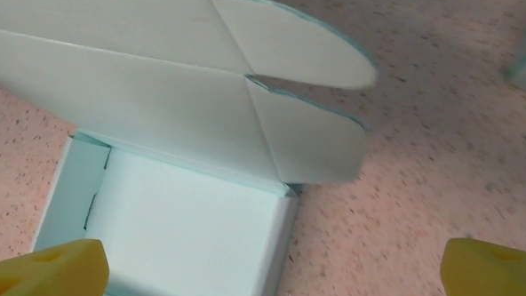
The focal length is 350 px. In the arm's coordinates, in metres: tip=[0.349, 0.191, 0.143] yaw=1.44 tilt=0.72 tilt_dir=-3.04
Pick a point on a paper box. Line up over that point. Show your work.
Paper box: at (140, 172)
Where the gripper would land: (314, 230)
Offset right in the picture ≈ -0.123 m
Offset up in the picture ≈ 0.040 m
Picture right, in the arm's axes = (cos(yaw), sin(yaw)) = (cos(1.44), sin(1.44)) = (0.130, 0.991)
Picture up, in the arm's axes = (-sin(yaw), cos(yaw)) = (-0.991, 0.130)
Move = offset right × picture right + offset up × picture up = -0.123 × (0.130, 0.991) + 0.040 × (-0.991, 0.130) = (-0.056, -0.117) m
New position = tip + move = (0.349, 0.191) + (-0.056, -0.117) = (0.293, 0.074) m
Distance to move = √((-0.056)² + (-0.117)²) = 0.130 m
Lined up before moving (within 0.02 m)? 0.130 ≥ 0.02, so no
